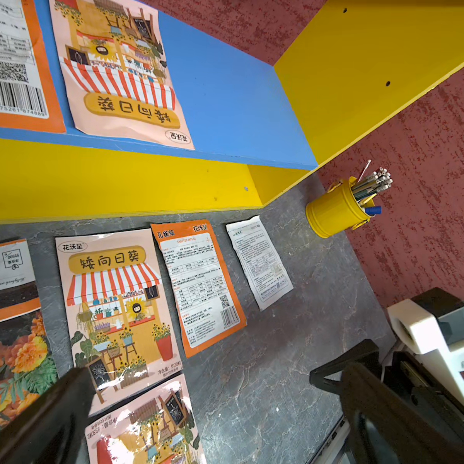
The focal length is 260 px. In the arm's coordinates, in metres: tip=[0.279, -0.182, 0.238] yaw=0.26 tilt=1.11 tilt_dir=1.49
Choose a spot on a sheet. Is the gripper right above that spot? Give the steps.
Sheet: pixel (123, 343)
Spot straight below the gripper: (85, 389)
Gap right in the image ≈ 0.031 m
Gap up in the image ≈ 0.042 m
Image right, in the arm's axes = (cos(yaw), sin(yaw)) = (cos(0.26), sin(0.26)) = (0.966, 0.257)
Image up, in the arm's axes = (-sin(yaw), cos(yaw)) = (-0.257, 0.966)
Move = gap right * image right + gap up * image up = 0.031 * (0.966, 0.257) + 0.042 * (-0.257, 0.966) = (0.019, 0.049) m
Target = tip + move = (0.279, -0.182) + (0.019, 0.049) = (0.298, -0.133) m
Length of the move = sqrt(0.019^2 + 0.049^2) = 0.053 m
Lined up (within 0.02 m)? 0.053 >= 0.02, so no
